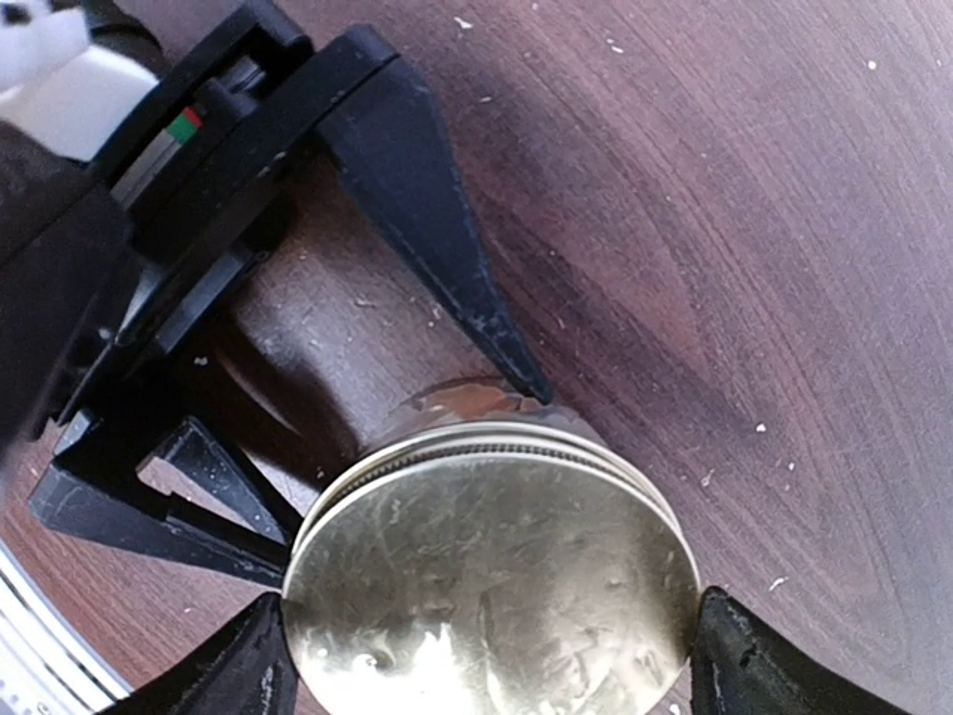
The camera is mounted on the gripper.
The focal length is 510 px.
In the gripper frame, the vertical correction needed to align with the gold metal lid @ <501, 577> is 19 millimeters up.
